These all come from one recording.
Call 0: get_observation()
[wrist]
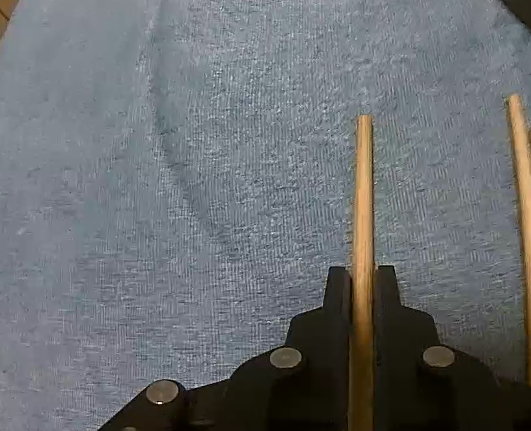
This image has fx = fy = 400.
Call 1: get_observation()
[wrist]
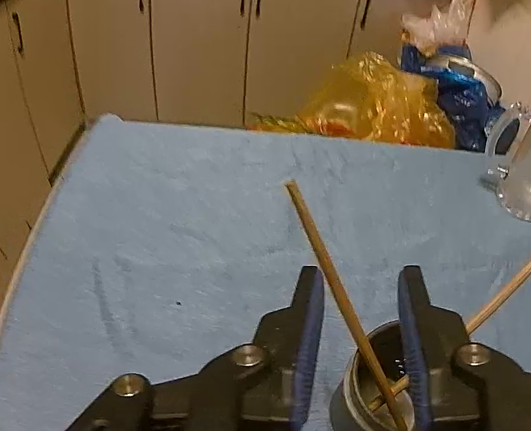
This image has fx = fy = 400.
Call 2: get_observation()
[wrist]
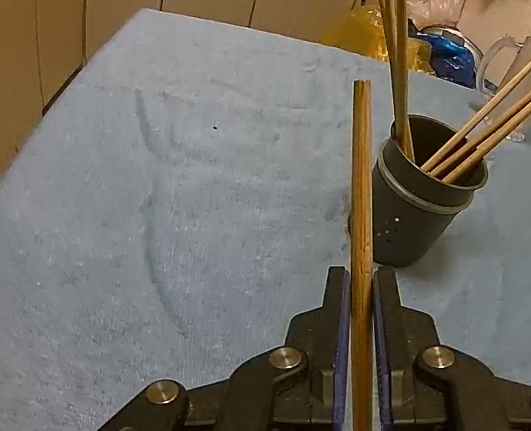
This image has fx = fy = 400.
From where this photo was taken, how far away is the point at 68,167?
around 31.4 cm
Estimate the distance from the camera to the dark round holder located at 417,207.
around 26.0 cm
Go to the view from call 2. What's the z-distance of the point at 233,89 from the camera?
around 43.6 cm
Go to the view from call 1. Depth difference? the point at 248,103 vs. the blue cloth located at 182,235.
around 110.2 cm
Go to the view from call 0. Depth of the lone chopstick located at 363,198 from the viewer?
around 12.9 cm
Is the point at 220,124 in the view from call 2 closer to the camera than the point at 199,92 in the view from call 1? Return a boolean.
true
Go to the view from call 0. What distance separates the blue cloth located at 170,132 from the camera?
around 15.5 cm
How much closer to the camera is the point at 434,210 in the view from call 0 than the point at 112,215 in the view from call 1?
29.1 cm
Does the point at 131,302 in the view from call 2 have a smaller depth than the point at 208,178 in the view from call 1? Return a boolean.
true
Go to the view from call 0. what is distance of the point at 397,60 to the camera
around 14.1 cm
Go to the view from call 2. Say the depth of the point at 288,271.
around 29.3 cm
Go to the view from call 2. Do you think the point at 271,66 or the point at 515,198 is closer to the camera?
the point at 515,198
